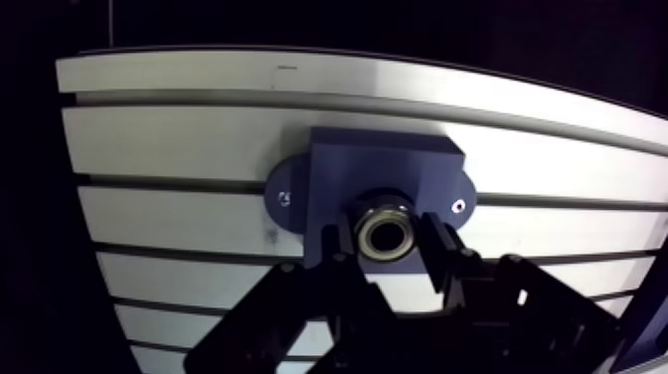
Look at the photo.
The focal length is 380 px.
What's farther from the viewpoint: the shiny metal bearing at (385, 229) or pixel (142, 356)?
pixel (142, 356)
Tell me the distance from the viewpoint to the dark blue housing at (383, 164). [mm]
177
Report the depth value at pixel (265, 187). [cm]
20
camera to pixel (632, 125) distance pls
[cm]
19
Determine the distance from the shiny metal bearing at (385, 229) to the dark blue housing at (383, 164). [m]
0.03
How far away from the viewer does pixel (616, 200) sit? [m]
0.23
